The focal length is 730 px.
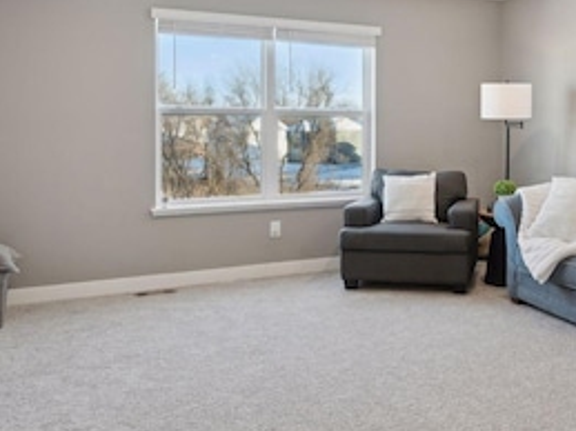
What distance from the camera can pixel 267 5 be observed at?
566 centimetres

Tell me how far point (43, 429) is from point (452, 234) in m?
2.89

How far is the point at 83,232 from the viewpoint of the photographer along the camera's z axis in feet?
17.8

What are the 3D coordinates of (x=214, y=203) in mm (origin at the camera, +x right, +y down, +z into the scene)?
(-524, -111, 5751)

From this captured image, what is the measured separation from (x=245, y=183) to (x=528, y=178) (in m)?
2.45

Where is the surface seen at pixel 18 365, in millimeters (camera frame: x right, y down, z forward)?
(-1302, 726, 4073)

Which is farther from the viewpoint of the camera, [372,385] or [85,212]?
[85,212]

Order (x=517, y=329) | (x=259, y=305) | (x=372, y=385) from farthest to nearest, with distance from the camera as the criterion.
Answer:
(x=259, y=305), (x=517, y=329), (x=372, y=385)

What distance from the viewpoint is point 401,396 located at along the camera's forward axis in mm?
3343

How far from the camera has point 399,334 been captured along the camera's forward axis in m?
4.25

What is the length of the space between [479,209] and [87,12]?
328 cm

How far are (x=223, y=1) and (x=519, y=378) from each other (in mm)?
3578

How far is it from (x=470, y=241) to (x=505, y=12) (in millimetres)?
2456

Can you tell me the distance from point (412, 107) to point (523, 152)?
3.55ft

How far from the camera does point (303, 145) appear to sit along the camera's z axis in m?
6.00

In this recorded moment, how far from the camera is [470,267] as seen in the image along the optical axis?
5.18m

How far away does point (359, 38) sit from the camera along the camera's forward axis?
597cm

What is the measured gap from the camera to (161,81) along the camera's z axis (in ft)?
18.2

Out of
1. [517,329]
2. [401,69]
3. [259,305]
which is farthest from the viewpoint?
[401,69]

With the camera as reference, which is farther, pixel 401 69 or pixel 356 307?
pixel 401 69

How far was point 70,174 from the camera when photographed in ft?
17.6

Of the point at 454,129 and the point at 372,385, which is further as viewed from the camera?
the point at 454,129

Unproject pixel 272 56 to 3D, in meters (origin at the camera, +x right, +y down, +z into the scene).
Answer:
(-0.11, -1.27, 5.78)
